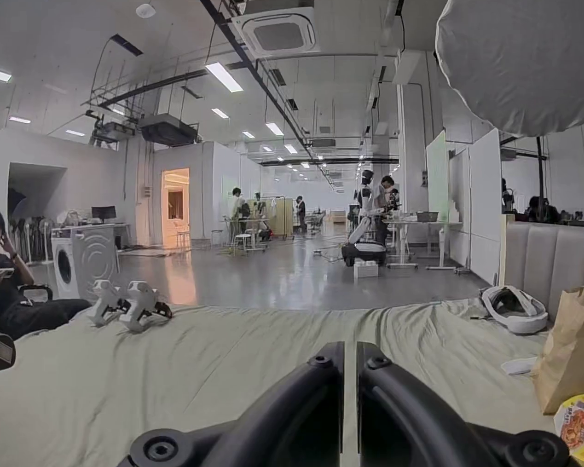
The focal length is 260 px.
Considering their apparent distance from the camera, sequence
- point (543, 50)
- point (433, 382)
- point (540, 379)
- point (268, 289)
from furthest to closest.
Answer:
point (268, 289)
point (543, 50)
point (433, 382)
point (540, 379)

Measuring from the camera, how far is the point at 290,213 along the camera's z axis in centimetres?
693.3

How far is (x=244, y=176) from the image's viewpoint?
761.2 cm

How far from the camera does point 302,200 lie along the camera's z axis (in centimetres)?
686.9

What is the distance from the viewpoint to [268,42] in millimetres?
3041

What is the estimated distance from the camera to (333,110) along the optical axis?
7135 mm

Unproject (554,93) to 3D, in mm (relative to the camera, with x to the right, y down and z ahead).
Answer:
(1049, -622, 593)

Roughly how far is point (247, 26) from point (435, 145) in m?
3.382

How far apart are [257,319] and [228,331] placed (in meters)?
0.140

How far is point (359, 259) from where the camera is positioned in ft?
12.787

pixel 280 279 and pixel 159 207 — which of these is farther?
pixel 159 207

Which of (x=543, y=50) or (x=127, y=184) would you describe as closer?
(x=543, y=50)

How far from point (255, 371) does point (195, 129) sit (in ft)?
25.367

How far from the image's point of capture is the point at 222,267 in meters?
4.608

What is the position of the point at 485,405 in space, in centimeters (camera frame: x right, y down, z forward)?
(37.0, 35.7, 35.0)

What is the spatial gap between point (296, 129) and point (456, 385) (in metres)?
7.525

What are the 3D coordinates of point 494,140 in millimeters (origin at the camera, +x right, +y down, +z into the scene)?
(2037, -1003, 2026)

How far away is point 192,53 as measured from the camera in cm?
431.6

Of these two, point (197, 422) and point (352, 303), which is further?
point (352, 303)

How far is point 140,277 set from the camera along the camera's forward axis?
399.9 cm

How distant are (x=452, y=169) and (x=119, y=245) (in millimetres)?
7732

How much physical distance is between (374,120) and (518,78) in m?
6.605

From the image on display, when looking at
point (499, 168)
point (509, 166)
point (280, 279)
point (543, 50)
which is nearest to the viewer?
point (543, 50)
